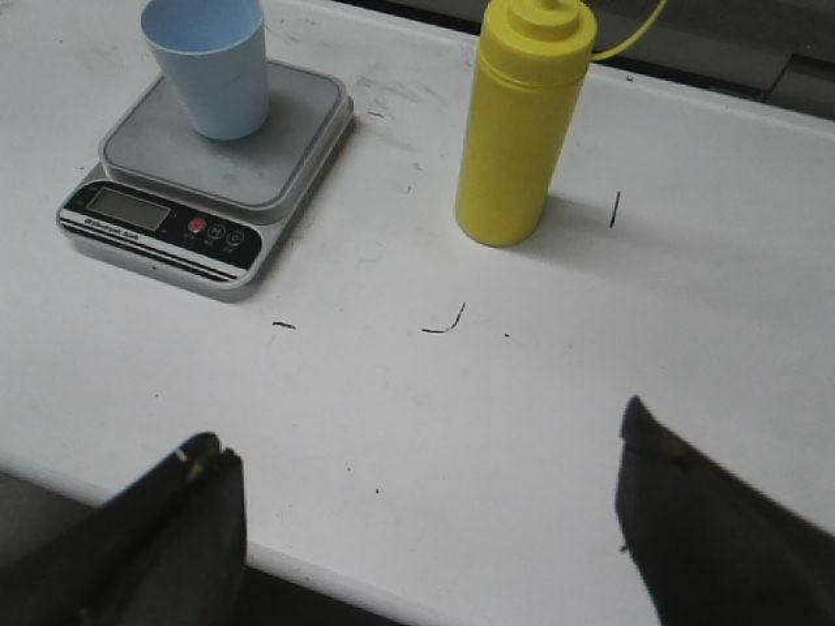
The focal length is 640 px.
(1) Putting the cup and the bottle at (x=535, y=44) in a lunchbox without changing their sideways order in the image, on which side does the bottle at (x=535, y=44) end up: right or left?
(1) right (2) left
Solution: (1) right
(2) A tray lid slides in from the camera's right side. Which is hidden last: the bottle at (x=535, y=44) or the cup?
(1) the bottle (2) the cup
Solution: (2) the cup
